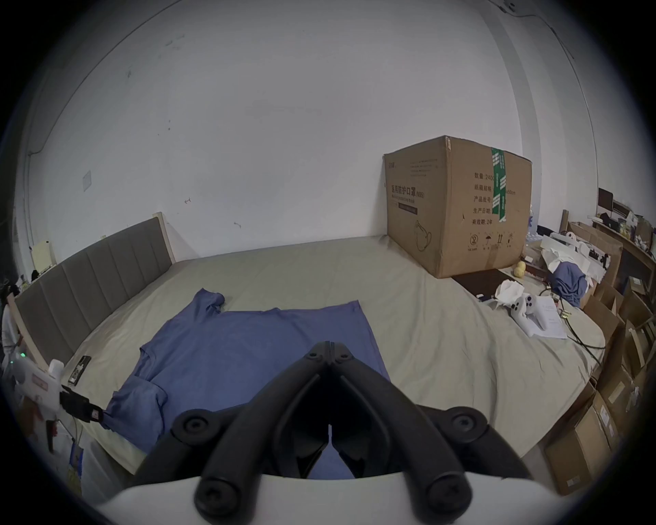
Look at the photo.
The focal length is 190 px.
Which is more close to camera, the surface at (195,365) or the surface at (243,133)?
Answer: surface at (195,365)
In this picture, how far from the camera is the surface at (238,165) (cm)? Leave out the unit.
Answer: 97.1
Is the surface at (313,180) more than 40 cm from where the picture was taken?
Answer: yes
I want to know how far the surface at (294,170) is from the surface at (230,257). Use cm. Leave out the unit.
Answer: 62.4
What's the depth to the surface at (294,170) (cm)? Leave out the unit.
Answer: 101.2
Less than 50 cm from the camera: is that where the surface at (230,257) is?
Answer: no
